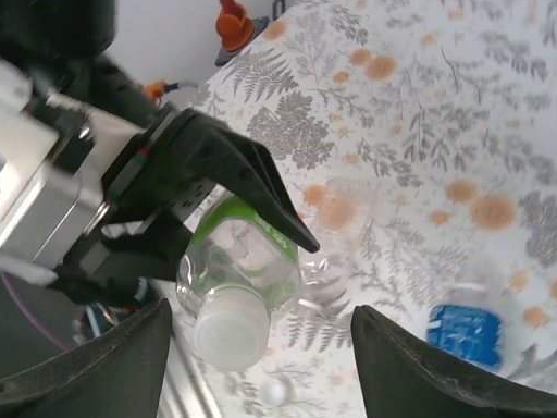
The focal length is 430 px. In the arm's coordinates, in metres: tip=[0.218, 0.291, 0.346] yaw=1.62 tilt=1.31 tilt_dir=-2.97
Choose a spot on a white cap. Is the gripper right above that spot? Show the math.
White cap: at (231, 323)
Spot straight below the gripper: (404, 400)
Offset right in the image ≈ -0.024 m
Offset up in the image ≈ 0.003 m
Image right, in the arm's axes = (cos(yaw), sin(yaw)) = (cos(1.62), sin(1.62)) = (-0.049, 0.999)
Image up, in the arm's axes = (-sin(yaw), cos(yaw)) = (-0.999, -0.049)
Move = offset right × image right + offset up × image up = -0.024 × (-0.049, 0.999) + 0.003 × (-0.999, -0.049) = (-0.002, -0.024) m
Target = tip + move = (0.218, 0.291) + (-0.002, -0.024) = (0.216, 0.267) m
Distance to move = √((-0.002)² + (-0.024)²) = 0.024 m
Lined up (within 0.02 m)? 0.024 ≥ 0.02, so no
